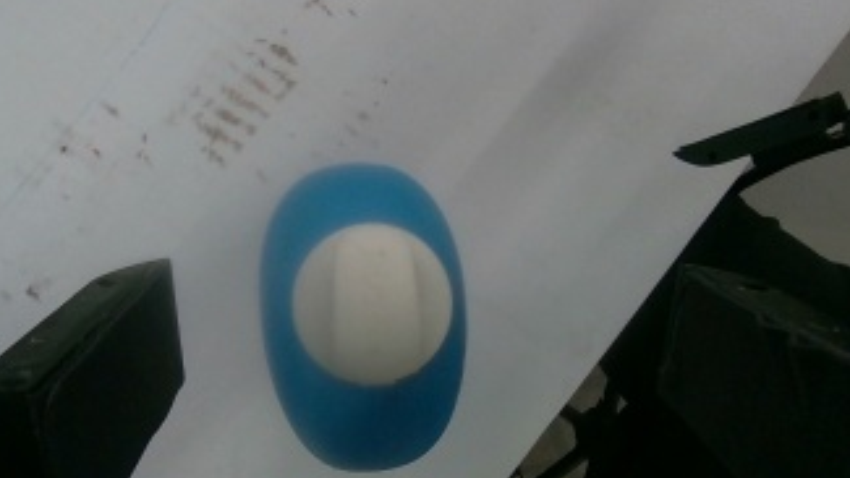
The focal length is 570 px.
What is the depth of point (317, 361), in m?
0.116
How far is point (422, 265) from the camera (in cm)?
10.9
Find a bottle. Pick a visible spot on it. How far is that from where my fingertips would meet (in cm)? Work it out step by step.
Where the fingertips would meet: at (409, 286), depth: about 11.4 cm
Bottle: at (330, 406), depth: about 12.8 cm
Forward = object depth - fingertip depth = 12.8 - 11.4 = 1.4 cm
Right of the fingertips: about -1.7 cm
Down from the fingertips: about 2.8 cm
Straight-line distance = sqrt(forward^2 + right^2 + down^2) = sqrt(1.4^2 + (-1.7)^2 + 2.8^2) = 3.6 cm
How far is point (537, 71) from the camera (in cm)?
31.0
